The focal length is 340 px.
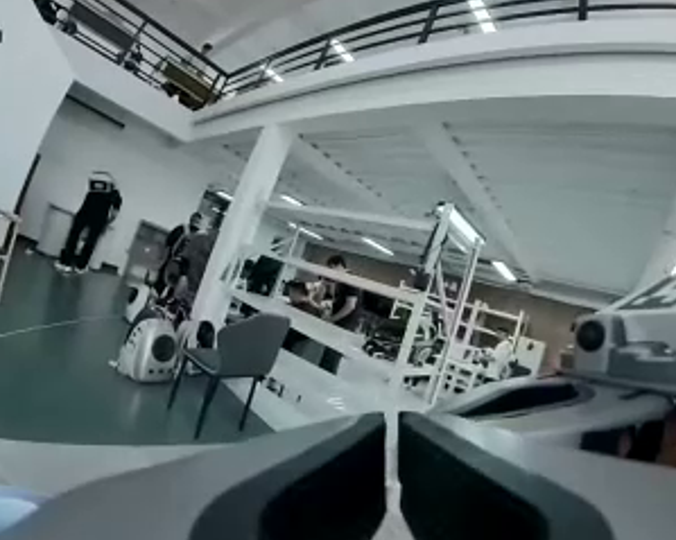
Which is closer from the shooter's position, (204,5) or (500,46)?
(500,46)

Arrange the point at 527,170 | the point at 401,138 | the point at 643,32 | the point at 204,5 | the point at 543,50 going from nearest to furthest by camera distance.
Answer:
the point at 643,32, the point at 543,50, the point at 527,170, the point at 401,138, the point at 204,5

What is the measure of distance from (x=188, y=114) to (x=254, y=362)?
4281 mm

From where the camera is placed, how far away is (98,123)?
13.978ft

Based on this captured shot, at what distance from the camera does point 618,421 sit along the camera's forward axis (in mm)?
105

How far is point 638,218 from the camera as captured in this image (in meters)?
2.51

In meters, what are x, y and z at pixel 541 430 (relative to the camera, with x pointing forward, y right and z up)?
(0.109, 0.075, -0.063)

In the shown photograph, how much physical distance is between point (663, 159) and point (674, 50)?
103.3 cm

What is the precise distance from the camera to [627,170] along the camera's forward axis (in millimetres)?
2021

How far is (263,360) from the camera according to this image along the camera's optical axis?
6.481 ft

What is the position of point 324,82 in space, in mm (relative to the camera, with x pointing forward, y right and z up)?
(2662, -148, 1592)

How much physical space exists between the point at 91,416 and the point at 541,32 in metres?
3.27

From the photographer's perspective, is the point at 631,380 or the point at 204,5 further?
the point at 204,5

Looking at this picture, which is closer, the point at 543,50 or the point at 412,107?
the point at 543,50

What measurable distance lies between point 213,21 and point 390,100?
6.96m

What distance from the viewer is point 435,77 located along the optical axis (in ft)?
6.52

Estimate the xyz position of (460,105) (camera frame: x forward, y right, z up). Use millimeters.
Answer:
(1886, 745, 1037)

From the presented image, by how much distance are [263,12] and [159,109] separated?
8.528ft

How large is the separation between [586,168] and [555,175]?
0.31m

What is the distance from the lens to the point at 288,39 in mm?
5274

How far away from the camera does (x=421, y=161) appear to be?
3384mm

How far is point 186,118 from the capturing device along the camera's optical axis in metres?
4.64

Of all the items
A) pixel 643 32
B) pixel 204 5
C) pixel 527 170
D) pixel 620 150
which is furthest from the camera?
pixel 204 5
